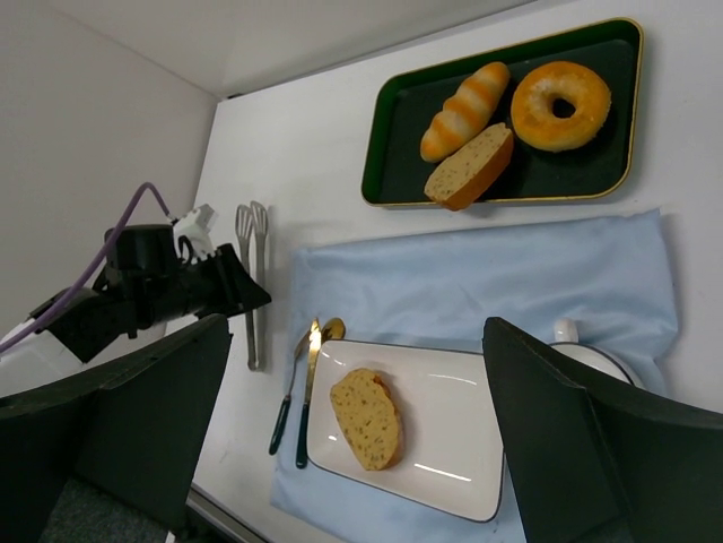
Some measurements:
[request] Where should a text box go to avoid covering the doughnut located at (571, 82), right or left?
[reply] left
[request] If the camera rolled a full turn around its lens axis, which side of the image would the dark green tray located at (591, 170) be on, left or right?
[reply] right
[request] Swinging the camera right or left would put the doughnut closer to the centre of view. Which is it?
[reply] right
[request] If the dark green tray located at (591, 170) were nudged away from the picture's centre line, which way would it travel, right or left?
[reply] right
